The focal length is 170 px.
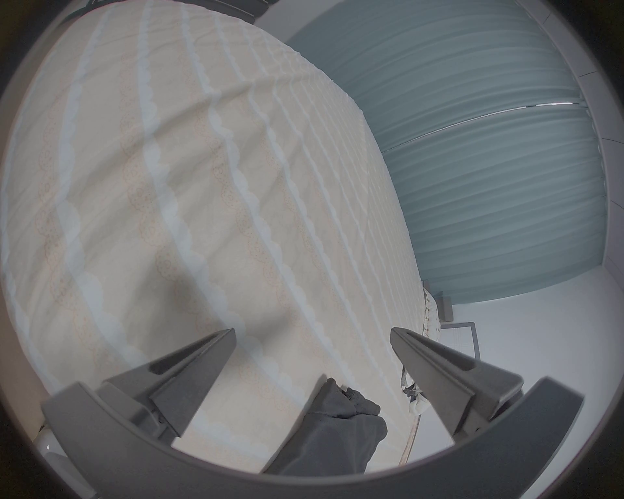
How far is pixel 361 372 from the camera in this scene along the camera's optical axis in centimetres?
26.9

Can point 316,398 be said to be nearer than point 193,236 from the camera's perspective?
No

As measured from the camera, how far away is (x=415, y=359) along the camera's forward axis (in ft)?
0.201

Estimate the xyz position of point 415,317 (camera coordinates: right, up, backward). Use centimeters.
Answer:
(55.9, -36.9, -78.5)

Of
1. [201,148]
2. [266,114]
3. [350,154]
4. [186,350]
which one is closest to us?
[186,350]

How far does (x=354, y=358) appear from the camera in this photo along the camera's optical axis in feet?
0.847

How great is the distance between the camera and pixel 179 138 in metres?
0.108

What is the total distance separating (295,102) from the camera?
274 millimetres

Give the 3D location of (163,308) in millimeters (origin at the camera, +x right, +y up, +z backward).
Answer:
(-102, -41, -90)

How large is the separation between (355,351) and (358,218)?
0.910 feet

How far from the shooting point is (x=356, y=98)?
1140 mm

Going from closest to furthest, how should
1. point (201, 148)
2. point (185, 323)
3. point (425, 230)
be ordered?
point (185, 323) → point (201, 148) → point (425, 230)

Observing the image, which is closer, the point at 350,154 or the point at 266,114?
the point at 266,114

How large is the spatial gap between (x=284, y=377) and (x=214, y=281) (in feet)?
0.405

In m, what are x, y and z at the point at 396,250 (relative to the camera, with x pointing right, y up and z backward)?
(0.349, -0.006, -0.651)

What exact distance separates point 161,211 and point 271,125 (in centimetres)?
19.3

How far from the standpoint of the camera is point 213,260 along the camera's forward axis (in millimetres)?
126

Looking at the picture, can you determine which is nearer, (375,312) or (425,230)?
(375,312)

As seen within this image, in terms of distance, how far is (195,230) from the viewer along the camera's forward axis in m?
0.118

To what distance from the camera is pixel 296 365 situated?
0.167 metres

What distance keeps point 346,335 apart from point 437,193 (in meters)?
1.491

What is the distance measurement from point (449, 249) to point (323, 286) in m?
1.659

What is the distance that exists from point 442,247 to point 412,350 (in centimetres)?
172.5
